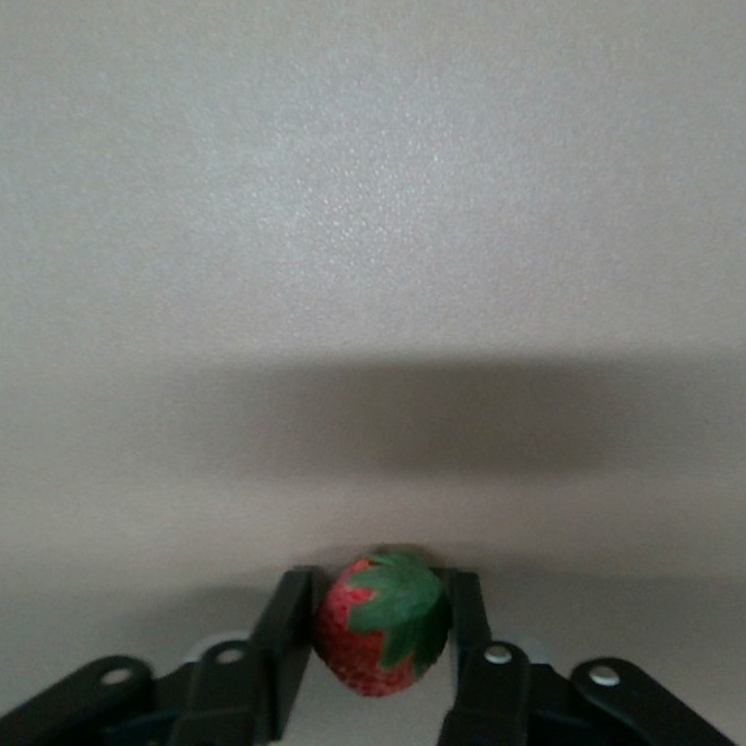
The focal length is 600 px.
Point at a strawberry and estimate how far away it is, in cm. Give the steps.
Pixel: (383, 617)
Endpoints: (334, 672), (433, 574)
Apparent size = sqrt((433 - 334)**2 + (672 - 574)**2) = 139 px
Real size ~ 3.2 cm
Depth = focal length * real size / apparent size = 600 * 3.2 / 139 = 13.8 cm
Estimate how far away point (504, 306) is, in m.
0.145
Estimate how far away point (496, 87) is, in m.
0.138
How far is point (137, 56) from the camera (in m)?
0.139
